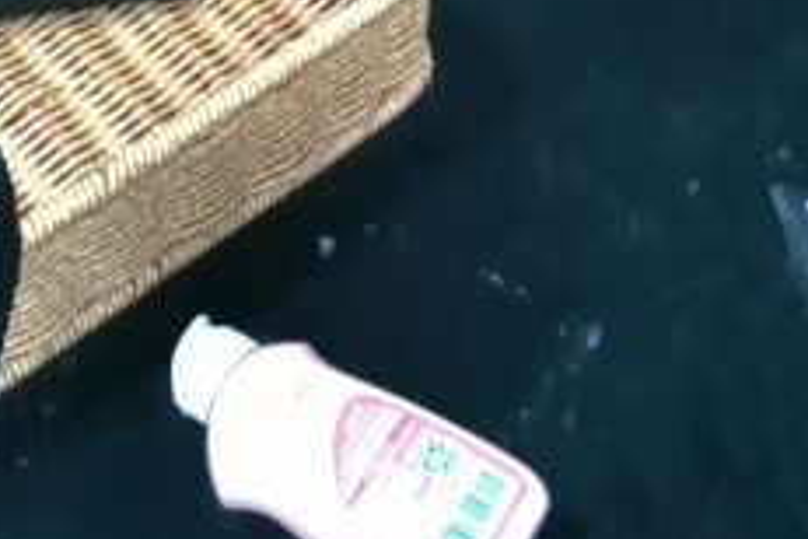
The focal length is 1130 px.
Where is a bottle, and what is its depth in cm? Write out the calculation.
Pixel: (407, 502)
Edges: (297, 536), (386, 394)
Apparent span = √((386 − 297)² + (536 − 394)²) = 168 px
Physical span ≈ 4.5 cm
Depth = focal length × physical span / apparent span = 1130 × 4.5 / 168 = 30.3 cm
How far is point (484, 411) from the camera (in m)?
0.34
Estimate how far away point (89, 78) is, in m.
0.40
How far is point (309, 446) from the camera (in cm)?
31.0
